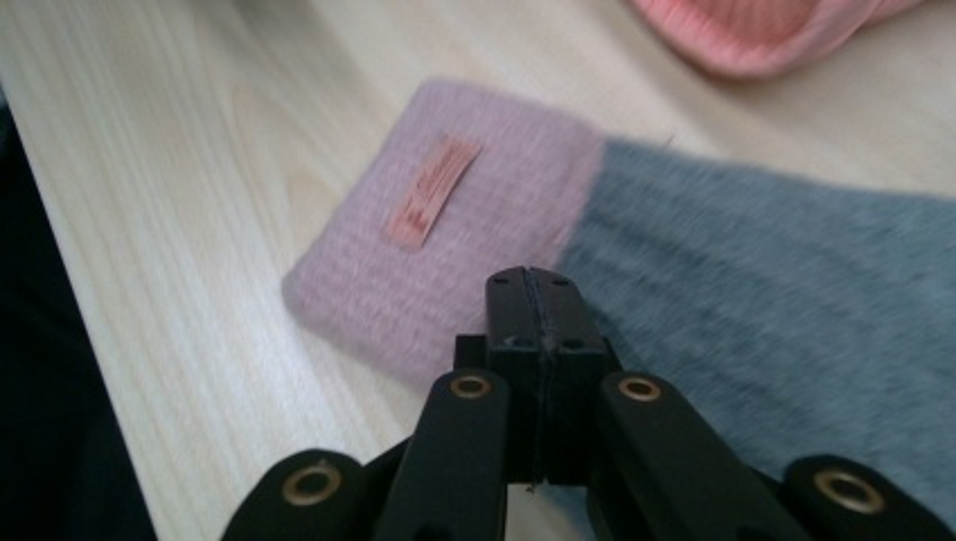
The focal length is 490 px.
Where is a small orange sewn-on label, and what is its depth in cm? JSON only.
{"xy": [413, 219], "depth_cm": 13.7}
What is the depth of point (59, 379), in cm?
21.0
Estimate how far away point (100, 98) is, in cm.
16.5
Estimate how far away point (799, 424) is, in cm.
10.0
